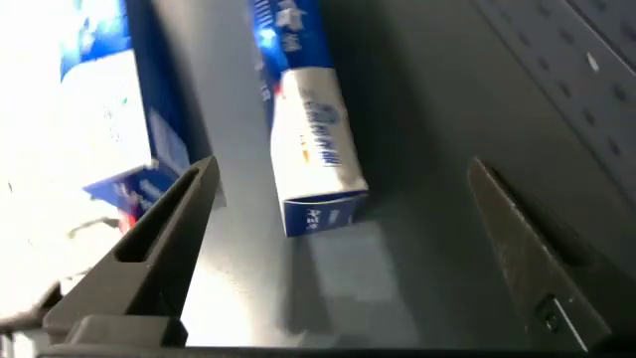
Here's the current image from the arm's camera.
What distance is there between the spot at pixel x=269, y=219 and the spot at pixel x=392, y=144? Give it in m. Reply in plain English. A string stretched from the spot at pixel x=269, y=219 to the spot at pixel x=392, y=144 would measure 0.101 m.
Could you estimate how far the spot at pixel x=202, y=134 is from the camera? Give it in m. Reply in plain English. The distance from the camera to the spot at pixel x=202, y=134 is 0.230 m.
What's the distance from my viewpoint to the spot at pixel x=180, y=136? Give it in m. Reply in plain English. From the lens, the spot at pixel x=180, y=136 is about 0.220 m away.
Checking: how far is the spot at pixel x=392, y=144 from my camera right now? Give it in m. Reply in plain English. The z-distance from the camera to the spot at pixel x=392, y=144 is 0.231 m.
